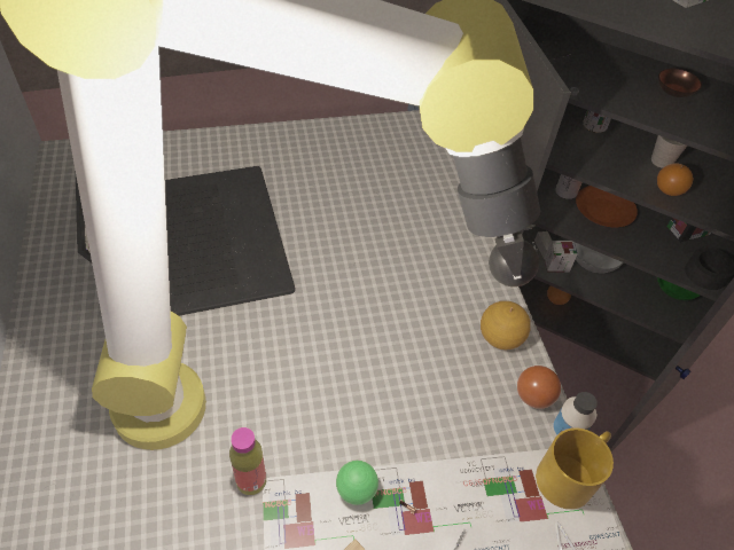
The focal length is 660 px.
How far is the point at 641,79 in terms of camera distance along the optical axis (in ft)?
5.284

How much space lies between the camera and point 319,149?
1.425 meters

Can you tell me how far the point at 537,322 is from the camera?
2129mm

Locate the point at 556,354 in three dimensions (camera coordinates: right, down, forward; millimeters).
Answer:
(591, 248, 2070)

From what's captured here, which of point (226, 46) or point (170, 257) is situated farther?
point (170, 257)

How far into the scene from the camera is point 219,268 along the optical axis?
118.4cm

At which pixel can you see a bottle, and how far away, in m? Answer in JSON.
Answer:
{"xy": [247, 462], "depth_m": 0.860}

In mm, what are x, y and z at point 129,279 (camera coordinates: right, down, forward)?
(-257, 4, 712)

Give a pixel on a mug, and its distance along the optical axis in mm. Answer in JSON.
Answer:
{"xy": [578, 463], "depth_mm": 992}

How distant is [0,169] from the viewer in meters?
1.150

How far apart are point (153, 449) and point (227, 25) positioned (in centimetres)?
67.5

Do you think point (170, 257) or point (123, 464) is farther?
point (170, 257)

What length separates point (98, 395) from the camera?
2.851ft

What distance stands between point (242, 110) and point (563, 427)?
7.083 feet

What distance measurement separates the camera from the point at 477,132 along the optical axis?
0.642 m

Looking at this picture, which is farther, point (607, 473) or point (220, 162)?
point (220, 162)

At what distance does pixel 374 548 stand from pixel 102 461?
1.350ft

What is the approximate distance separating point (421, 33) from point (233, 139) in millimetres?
916

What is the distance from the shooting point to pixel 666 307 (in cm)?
193.8

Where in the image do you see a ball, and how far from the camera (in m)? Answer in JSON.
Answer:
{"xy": [538, 386], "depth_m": 1.009}
